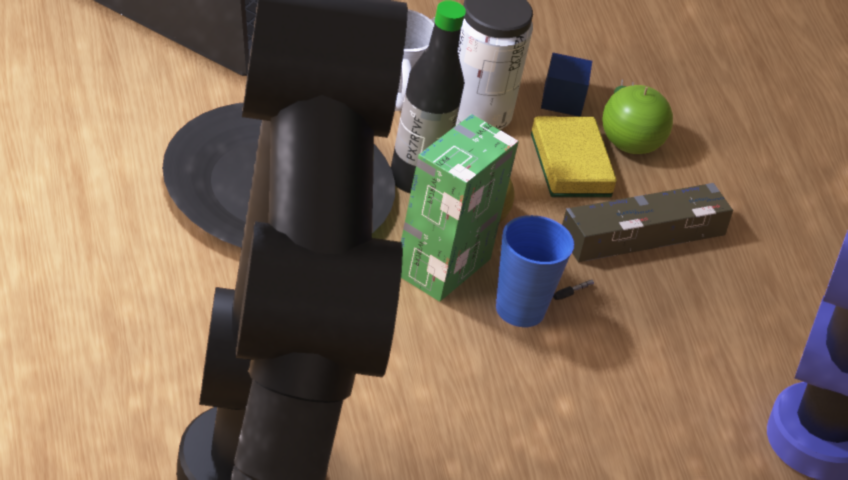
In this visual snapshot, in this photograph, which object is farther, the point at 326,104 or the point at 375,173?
the point at 375,173

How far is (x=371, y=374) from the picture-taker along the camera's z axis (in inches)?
81.20

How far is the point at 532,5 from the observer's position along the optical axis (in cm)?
312.6

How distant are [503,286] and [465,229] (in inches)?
2.81

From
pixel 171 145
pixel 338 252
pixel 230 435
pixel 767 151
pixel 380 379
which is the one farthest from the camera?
pixel 767 151

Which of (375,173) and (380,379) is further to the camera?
(375,173)

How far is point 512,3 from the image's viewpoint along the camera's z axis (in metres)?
2.866

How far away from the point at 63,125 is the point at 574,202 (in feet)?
1.844

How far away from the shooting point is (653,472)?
8.471 feet

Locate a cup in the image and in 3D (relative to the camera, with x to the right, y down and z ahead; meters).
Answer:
(530, 268), at (0.107, 0.029, 2.639)

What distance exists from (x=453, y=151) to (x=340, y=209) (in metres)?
0.616

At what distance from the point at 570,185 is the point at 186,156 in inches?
16.51

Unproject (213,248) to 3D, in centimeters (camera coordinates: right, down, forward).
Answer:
(-21.9, 0.9, 272.1)

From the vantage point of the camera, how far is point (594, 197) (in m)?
2.878

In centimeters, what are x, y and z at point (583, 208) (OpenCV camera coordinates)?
(17.1, -3.4, 280.3)

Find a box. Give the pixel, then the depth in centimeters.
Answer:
(456, 206), 263.0 centimeters

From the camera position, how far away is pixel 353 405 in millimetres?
2584

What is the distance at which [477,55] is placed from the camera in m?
2.854

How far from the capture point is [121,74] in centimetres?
290.7
